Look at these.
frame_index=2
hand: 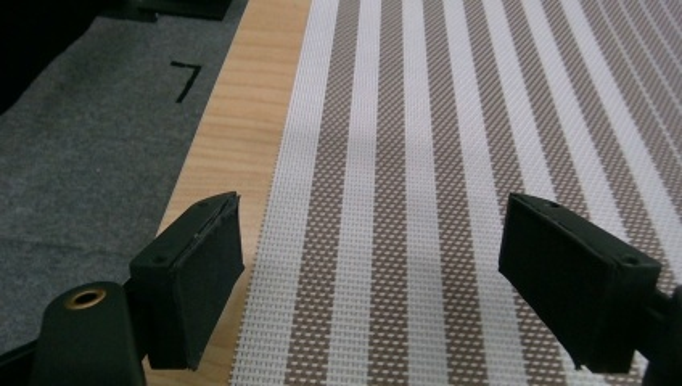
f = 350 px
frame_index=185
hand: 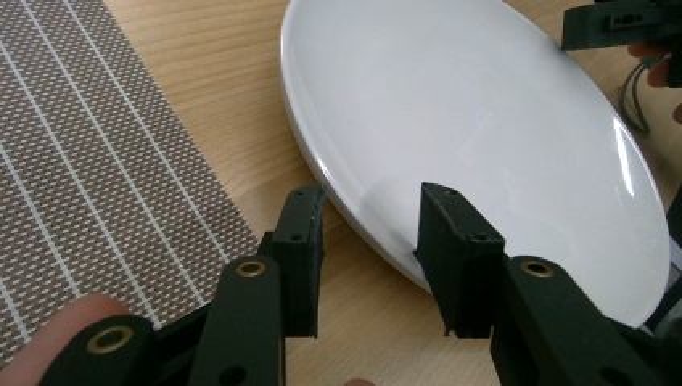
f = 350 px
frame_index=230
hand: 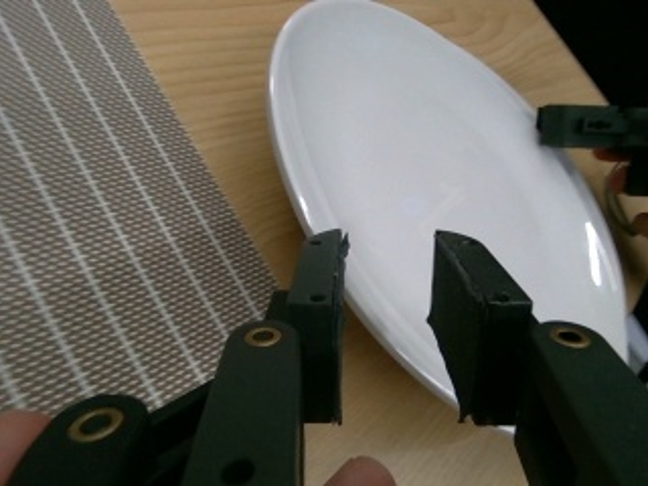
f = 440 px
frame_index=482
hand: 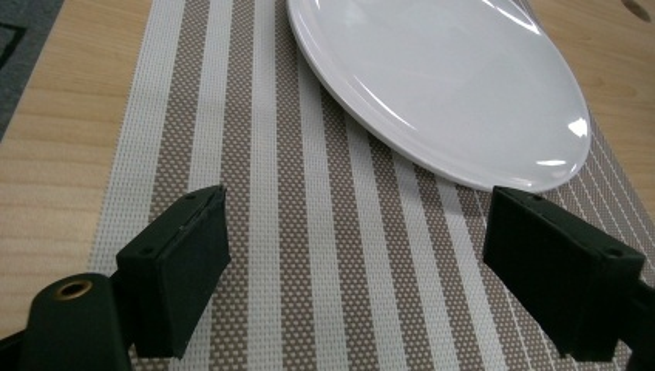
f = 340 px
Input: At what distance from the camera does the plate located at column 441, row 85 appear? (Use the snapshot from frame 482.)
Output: 0.204 m
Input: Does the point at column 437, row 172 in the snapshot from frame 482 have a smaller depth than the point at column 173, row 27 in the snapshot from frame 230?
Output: yes
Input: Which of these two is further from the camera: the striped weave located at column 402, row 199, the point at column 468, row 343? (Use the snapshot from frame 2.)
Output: the striped weave located at column 402, row 199
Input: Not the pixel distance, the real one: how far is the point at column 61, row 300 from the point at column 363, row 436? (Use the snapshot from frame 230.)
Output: 0.100 m
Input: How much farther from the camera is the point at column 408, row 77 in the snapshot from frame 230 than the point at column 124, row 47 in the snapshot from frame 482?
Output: 0.045 m
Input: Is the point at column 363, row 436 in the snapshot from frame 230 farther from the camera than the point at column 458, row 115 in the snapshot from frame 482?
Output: no
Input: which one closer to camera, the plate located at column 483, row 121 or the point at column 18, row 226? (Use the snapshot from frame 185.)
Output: the point at column 18, row 226
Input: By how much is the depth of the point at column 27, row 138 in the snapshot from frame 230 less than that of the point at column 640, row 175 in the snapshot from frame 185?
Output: 0.067 m
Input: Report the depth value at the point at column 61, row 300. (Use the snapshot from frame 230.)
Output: 0.119 m
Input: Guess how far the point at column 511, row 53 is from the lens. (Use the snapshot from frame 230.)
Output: 0.371 m
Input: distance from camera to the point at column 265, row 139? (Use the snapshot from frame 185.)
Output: 0.142 m
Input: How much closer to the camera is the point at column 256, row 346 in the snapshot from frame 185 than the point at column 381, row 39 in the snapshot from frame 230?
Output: 0.129 m
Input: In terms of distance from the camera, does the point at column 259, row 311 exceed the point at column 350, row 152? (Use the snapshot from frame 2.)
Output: no
